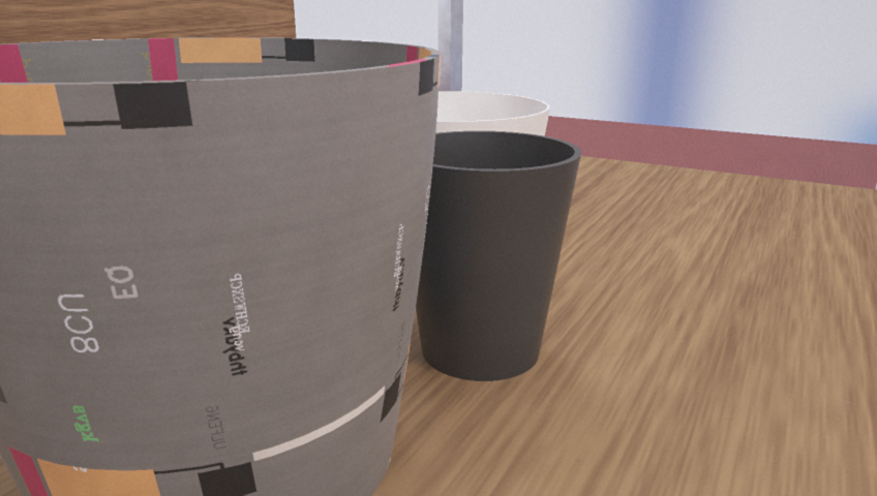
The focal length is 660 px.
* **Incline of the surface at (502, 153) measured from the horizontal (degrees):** 83
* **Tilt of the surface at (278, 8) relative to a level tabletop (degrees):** 90
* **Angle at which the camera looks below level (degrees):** 21
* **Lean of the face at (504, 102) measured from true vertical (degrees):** 6
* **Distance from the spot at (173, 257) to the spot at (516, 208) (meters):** 0.15
